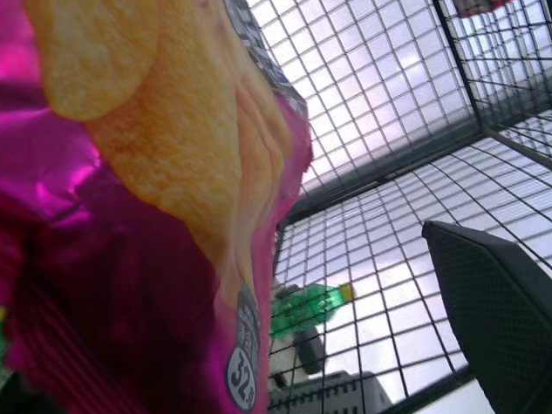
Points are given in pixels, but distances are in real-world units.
- Calculate the distance from point (529, 364) to point (135, 55). A rough figure will do.
- 10 cm
- Checking: how far is point (110, 25) from my camera right now? A rough figure will do.
- 7 cm
- What's the straight distance from point (98, 261) over to point (427, 233)? A rough figure will do.
- 9 cm
- Find the distance between point (110, 25) and point (521, 358). A rough figure will do.
- 10 cm
